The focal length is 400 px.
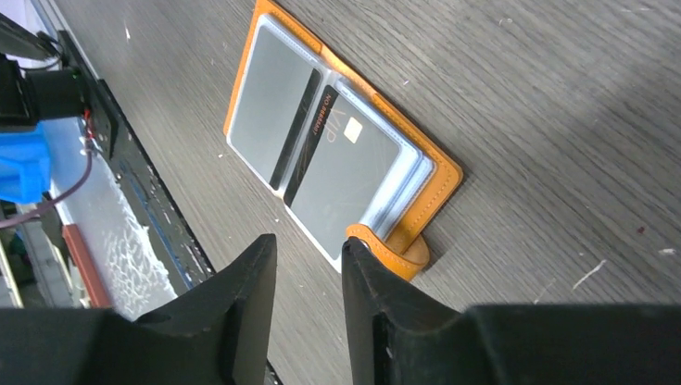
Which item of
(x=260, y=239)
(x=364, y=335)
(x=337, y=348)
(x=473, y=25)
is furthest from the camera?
(x=337, y=348)

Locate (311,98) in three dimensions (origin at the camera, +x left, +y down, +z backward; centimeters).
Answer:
(1.5, -5.0, -21.3)

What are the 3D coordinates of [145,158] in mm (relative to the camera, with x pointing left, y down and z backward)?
(220, -38, -439)

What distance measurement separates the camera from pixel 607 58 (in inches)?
5.17

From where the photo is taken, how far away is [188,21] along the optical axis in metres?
0.302

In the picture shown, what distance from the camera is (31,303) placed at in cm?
318.7

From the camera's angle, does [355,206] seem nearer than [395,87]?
No

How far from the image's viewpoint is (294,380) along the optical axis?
323 millimetres

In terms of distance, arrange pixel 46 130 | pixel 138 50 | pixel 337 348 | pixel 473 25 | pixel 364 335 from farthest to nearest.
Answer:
pixel 46 130, pixel 138 50, pixel 337 348, pixel 473 25, pixel 364 335

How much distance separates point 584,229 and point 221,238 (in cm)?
28.1

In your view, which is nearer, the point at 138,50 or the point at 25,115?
the point at 138,50

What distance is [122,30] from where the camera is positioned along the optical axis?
39.7 centimetres

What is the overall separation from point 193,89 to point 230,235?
0.126 m

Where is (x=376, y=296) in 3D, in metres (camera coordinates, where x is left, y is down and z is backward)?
(-0.008, 0.023, -0.087)

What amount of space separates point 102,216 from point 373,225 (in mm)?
586

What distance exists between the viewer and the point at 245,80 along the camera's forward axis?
0.246m

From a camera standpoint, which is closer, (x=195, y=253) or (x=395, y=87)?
(x=395, y=87)

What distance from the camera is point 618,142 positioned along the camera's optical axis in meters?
0.135

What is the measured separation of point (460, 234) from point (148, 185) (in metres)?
0.388

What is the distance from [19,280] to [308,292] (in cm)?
411.3

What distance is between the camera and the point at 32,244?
328.9 centimetres

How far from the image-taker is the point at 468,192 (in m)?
0.176

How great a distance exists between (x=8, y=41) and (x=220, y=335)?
0.271m
